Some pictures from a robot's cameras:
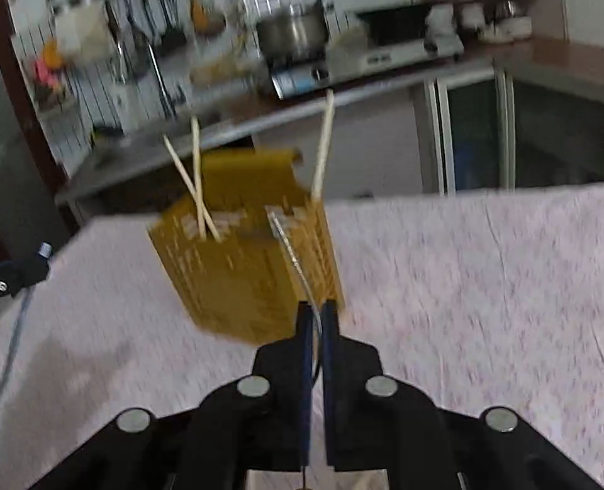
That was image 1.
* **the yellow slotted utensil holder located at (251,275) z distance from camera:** 12.2 in
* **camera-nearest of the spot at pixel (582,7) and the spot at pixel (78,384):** The spot at pixel (78,384)
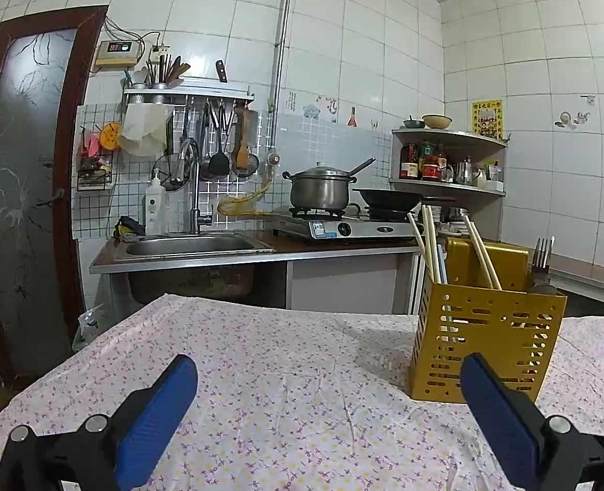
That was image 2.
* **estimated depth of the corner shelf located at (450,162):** 74.8 in
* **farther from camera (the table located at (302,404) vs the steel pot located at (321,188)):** The steel pot
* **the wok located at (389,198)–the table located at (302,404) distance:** 51.4 in
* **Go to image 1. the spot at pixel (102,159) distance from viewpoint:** 45.5 in
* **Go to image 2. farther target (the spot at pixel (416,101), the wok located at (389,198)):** The spot at pixel (416,101)
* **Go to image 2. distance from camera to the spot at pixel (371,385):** 12.3 in
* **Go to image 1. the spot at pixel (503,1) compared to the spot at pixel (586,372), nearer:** The spot at pixel (586,372)
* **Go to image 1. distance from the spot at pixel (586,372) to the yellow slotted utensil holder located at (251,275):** 11.4 in
